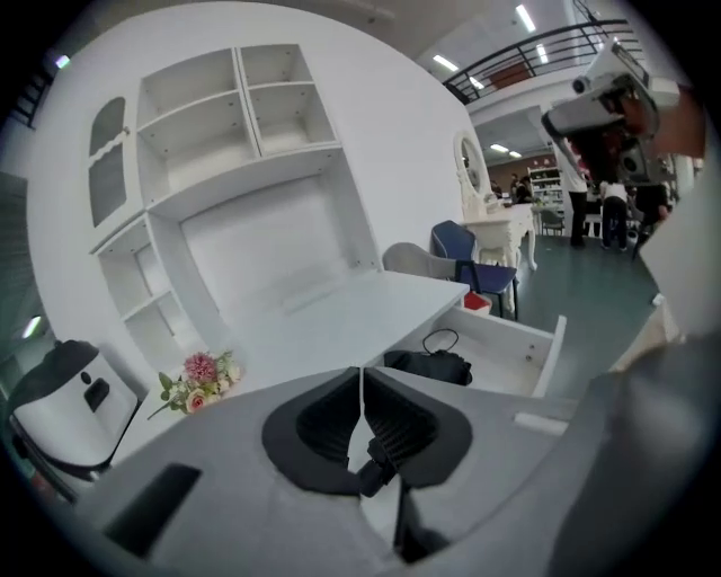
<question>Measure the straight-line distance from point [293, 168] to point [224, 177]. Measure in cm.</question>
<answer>Straight line: 26.3 centimetres.</answer>
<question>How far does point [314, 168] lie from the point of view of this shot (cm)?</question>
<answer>The camera is 64.3 centimetres from point [314, 168].</answer>
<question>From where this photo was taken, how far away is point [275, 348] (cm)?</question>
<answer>Its depth is about 38.3 centimetres.</answer>
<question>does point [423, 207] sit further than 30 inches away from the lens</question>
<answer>Yes.</answer>
